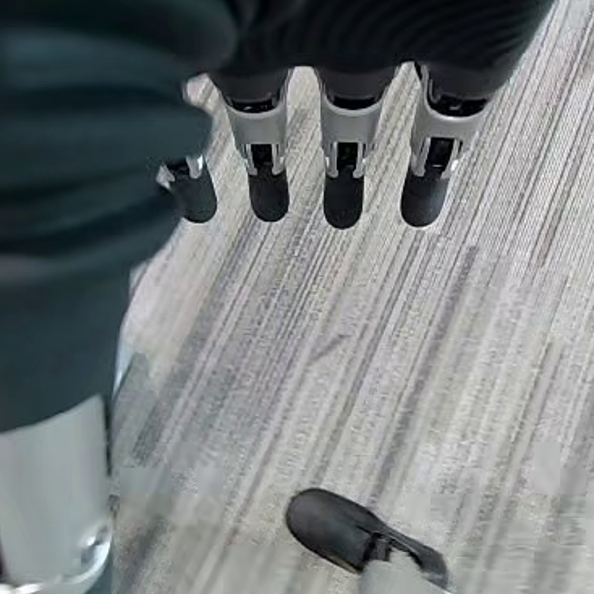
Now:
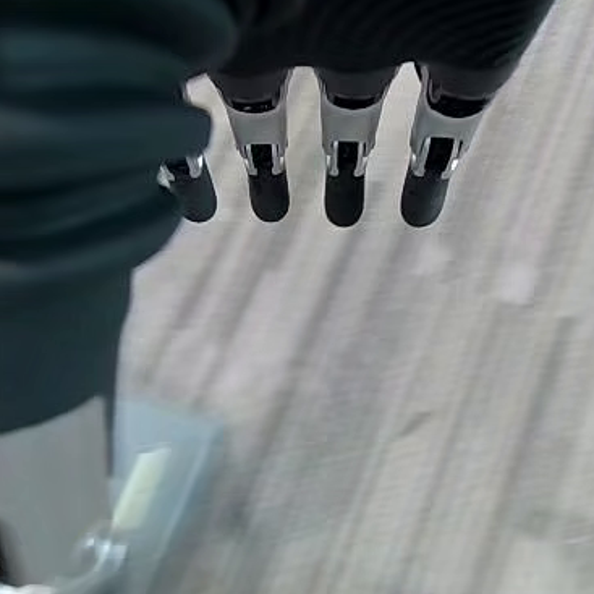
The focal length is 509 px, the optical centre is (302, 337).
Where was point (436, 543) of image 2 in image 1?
[350, 452]
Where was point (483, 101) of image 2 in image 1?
on the gripper
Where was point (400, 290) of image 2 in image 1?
hidden
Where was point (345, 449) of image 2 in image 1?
[265, 369]
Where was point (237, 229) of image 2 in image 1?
hidden
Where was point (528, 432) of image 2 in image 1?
[434, 349]
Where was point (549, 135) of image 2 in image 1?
hidden
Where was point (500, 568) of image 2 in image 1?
[407, 471]
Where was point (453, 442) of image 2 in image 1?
[368, 360]
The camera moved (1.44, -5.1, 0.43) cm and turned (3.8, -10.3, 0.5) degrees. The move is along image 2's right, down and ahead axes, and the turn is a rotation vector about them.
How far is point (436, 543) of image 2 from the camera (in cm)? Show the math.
Same point in image 1: (350, 452)
Lens distortion: small
Corrected for the turn = (350, 452) rotated by (-3.8, 10.3, -0.5) degrees = (448, 492)
Shift in y = 492 − 543 = -51 px
Pixels from centre = 492 − 337 = 155 px
Depth = (focal length × move down − pixels from centre × move ahead) / shift = (509 × (-5.1) − 155 × 0.43) / (-51) = (-2595.9 − 66.65) / (-51) = -2662.55 / (-51) = 52.2 cm
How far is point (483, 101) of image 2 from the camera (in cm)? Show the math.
Same point in image 1: it moves with the camera, so can't triangulate
Depth by eye ≈ 13.3 cm
